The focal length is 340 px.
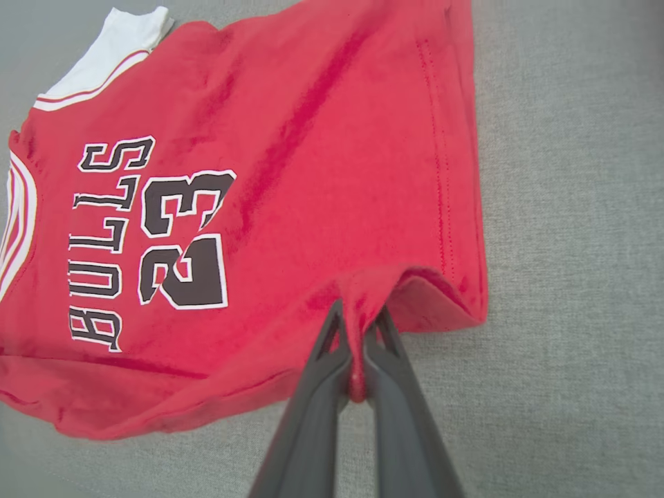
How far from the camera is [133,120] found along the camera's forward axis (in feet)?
0.820

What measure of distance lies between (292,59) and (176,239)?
0.134 meters

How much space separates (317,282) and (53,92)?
352 mm

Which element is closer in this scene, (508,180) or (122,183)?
(508,180)

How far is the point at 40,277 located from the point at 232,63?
21.1cm

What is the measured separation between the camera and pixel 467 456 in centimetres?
13.6

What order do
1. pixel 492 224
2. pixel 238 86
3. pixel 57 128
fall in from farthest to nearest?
pixel 57 128 > pixel 238 86 > pixel 492 224

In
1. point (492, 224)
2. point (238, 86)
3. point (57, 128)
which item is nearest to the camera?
point (492, 224)

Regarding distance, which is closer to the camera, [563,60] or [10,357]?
[563,60]

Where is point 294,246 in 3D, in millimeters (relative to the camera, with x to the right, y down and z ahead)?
(-20, -1, 185)

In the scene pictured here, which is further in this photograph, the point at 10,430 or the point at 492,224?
the point at 10,430

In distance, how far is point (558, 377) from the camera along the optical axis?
13.2cm

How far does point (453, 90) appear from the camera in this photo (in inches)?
6.75

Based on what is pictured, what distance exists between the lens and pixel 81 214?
25.3 centimetres

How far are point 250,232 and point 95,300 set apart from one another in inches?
4.72

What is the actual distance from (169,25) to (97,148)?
5.52 inches

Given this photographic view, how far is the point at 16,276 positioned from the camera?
0.276 m

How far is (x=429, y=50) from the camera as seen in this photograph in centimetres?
18.1

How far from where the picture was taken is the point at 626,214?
134 mm

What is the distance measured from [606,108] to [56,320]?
347 millimetres

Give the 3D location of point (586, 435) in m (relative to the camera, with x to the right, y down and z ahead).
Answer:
(0.099, 0.073, 0.125)

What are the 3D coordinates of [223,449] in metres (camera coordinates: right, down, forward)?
(-0.056, 0.105, 0.181)

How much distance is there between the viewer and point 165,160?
0.757 ft
